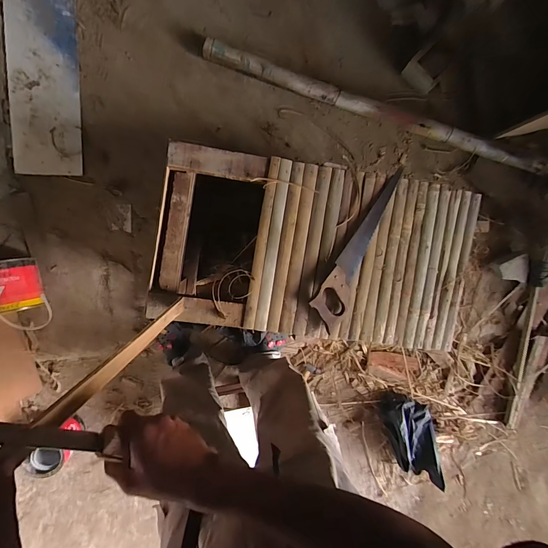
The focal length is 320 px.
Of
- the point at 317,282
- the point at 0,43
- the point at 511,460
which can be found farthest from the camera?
the point at 511,460

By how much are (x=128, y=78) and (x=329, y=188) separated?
33.86 inches

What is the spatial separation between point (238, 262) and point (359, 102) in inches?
28.73

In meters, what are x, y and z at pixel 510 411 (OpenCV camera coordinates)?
(1.034, 0.599, 1.399)

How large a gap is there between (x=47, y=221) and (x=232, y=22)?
0.962 metres

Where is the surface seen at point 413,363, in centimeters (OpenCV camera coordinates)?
(56.6, 36.5, 130.1)

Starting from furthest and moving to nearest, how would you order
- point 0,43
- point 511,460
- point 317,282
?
point 511,460 → point 0,43 → point 317,282

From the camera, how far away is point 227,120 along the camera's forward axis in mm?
1148

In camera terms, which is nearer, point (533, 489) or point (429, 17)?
point (429, 17)

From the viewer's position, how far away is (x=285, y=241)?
2.480 ft

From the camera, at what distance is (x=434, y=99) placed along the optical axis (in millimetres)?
1174

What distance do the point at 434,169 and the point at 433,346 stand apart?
0.770m

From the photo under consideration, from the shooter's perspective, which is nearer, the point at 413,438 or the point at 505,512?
the point at 413,438

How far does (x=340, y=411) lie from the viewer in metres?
1.329

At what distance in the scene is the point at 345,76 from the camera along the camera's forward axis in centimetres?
119.7

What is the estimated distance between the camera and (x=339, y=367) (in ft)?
4.300

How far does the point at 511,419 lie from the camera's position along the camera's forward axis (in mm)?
1421

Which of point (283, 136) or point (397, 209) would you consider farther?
point (283, 136)

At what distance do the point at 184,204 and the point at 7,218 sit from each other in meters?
0.784

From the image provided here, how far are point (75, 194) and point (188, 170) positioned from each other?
61.9cm

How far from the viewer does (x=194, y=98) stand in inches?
43.75

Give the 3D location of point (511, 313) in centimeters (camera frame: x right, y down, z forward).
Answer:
(98.4, 16.3, 132.4)

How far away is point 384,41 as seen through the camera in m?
1.172
